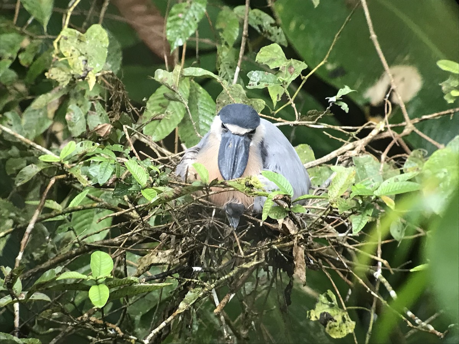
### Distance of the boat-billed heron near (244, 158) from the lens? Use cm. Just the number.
72.2

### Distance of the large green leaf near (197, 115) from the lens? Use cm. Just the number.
84.2

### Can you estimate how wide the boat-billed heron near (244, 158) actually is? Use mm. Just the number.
184

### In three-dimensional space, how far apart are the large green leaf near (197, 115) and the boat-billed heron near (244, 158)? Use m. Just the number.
0.161

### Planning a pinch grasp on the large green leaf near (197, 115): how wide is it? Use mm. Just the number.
48

